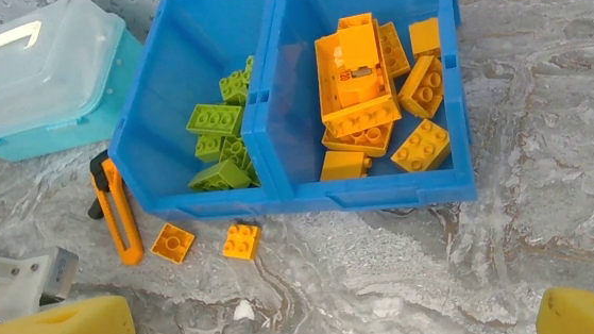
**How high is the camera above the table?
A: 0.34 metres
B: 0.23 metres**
A

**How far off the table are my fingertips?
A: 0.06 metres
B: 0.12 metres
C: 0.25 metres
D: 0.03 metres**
C

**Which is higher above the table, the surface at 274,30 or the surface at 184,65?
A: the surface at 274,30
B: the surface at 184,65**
A

